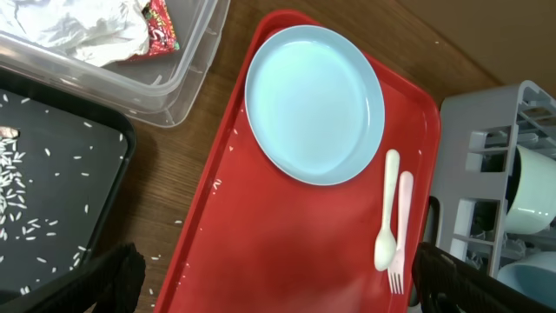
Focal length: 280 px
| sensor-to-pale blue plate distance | 34.1cm. |
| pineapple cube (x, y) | Not visible. |
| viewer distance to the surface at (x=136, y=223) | 26.0cm. |
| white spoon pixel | (x=388, y=218) |
